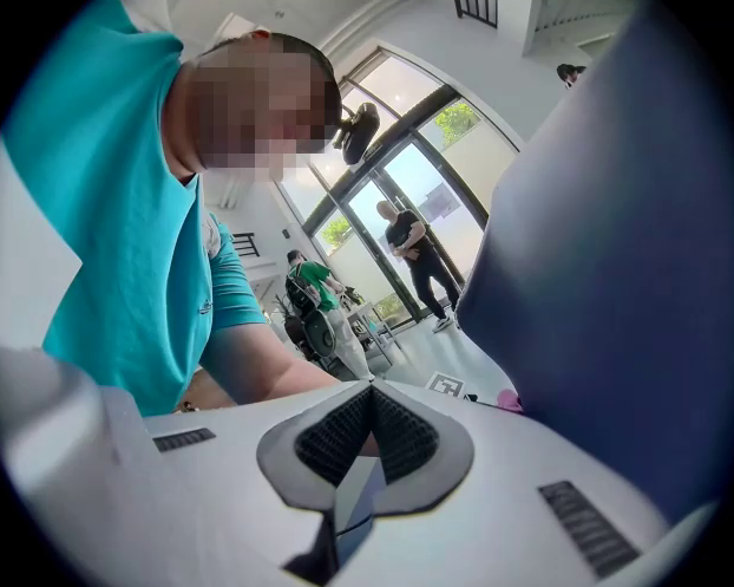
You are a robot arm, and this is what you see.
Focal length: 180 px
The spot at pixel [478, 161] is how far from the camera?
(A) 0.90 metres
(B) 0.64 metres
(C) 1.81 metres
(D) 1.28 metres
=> C
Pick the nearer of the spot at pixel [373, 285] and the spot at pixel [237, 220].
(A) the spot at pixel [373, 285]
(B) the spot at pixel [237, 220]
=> A
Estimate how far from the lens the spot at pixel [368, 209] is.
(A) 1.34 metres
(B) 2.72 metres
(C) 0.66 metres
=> B
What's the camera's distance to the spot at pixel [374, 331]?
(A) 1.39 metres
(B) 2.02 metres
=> B
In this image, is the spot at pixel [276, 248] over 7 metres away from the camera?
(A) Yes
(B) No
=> B
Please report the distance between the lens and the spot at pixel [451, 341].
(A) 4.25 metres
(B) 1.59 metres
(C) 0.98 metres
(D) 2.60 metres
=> B
